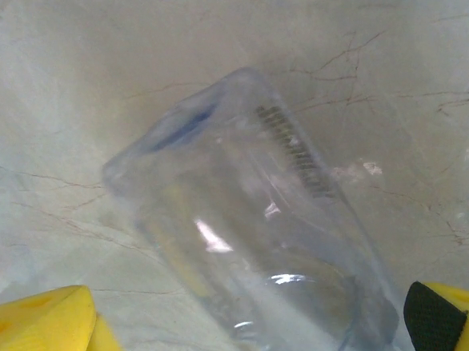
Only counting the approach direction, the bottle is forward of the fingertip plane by 1.8 in.
